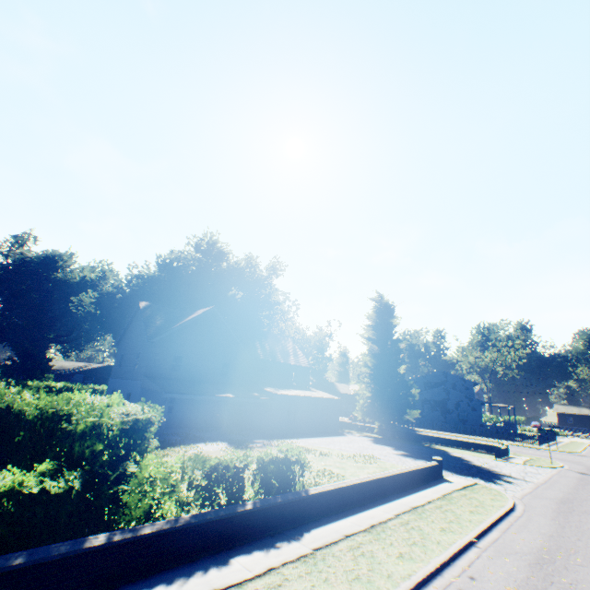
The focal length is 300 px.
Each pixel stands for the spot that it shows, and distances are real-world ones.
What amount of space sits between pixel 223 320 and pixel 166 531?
24746 mm

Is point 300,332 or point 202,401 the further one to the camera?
point 300,332

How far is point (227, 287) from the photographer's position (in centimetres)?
4894

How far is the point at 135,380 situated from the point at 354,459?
1924 cm

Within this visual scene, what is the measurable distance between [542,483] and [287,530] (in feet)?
54.5

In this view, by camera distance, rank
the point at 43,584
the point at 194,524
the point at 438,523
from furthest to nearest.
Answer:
the point at 438,523 → the point at 194,524 → the point at 43,584

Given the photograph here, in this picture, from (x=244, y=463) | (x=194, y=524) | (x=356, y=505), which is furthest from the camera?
(x=356, y=505)

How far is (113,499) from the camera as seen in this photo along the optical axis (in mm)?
6734

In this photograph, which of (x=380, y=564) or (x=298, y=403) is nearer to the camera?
(x=380, y=564)

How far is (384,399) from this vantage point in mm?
30062

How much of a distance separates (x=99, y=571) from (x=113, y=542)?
428 mm

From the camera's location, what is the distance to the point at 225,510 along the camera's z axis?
7.17 metres

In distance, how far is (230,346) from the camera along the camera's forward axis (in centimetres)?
3081

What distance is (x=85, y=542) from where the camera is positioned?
5.28m

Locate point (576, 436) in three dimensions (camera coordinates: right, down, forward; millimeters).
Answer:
(53612, 26937, 56156)

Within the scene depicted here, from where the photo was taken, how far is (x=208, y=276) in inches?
1906

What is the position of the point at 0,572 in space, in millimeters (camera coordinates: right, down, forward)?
(-4481, 4215, 4488)

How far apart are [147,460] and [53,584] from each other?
103 inches

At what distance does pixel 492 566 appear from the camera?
7.29 m

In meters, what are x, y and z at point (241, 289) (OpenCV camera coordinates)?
(-9.27, -0.89, 51.59)

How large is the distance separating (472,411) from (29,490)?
5375cm

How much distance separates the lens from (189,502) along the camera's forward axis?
7590 mm

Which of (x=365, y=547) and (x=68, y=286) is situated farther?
(x=68, y=286)
